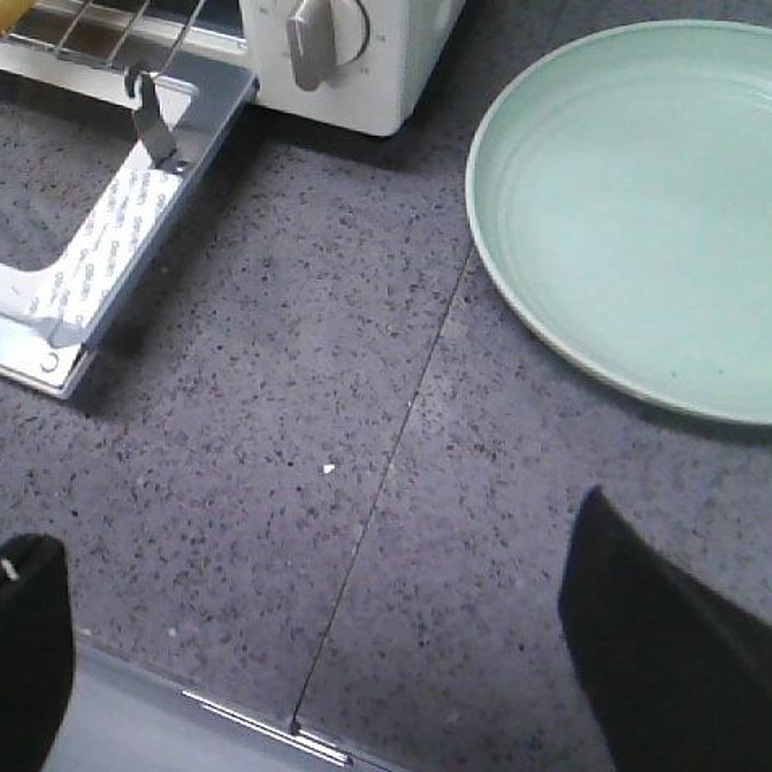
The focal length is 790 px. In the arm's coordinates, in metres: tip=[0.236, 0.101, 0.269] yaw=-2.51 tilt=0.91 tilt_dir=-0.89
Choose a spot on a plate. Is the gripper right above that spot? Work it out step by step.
Plate: at (643, 168)
Spot straight below the gripper: (350, 733)
Offset right in the picture ≈ 0.138 m
Offset up in the picture ≈ 0.220 m
Picture right, in the arm's axes = (cos(yaw), sin(yaw)) = (cos(-2.51), sin(-2.51)) = (-0.807, -0.590)
Picture up, in the arm's axes = (-sin(yaw), cos(yaw)) = (0.590, -0.807)
Move = offset right × picture right + offset up × picture up = 0.138 × (-0.807, -0.590) + 0.220 × (0.590, -0.807) = (0.018, -0.259) m
Goal = tip + move = (0.236, 0.101) + (0.018, -0.259) = (0.254, -0.158) m
Distance to move = √(0.018² + (-0.259)²) = 0.260 m
Lined up (within 0.02 m)? 0.260 ≥ 0.02, so no
